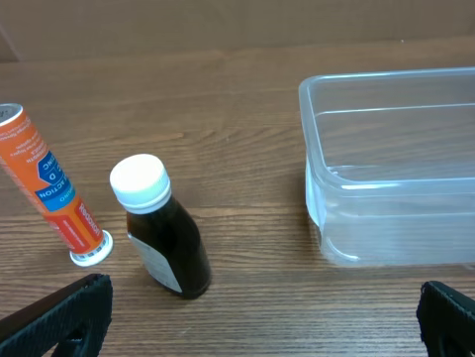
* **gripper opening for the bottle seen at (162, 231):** 1.5 inches
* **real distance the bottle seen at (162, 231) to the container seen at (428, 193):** 6.2 inches
